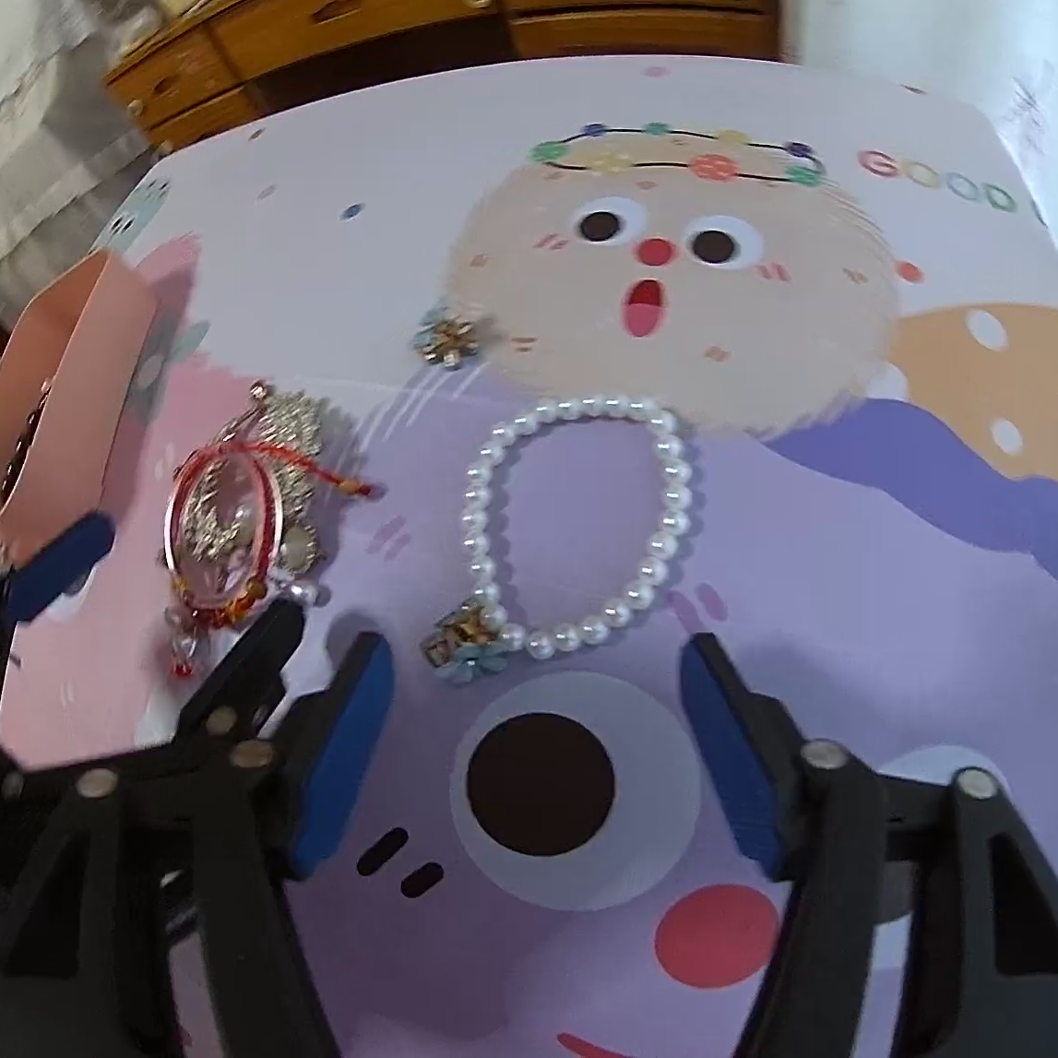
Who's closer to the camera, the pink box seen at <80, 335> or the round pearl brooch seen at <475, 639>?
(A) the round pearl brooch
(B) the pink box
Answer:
(A)
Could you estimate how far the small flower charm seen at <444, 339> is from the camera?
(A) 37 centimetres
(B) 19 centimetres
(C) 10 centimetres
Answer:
(B)
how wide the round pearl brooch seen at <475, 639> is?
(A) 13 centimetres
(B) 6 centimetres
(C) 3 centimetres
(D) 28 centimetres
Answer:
(B)
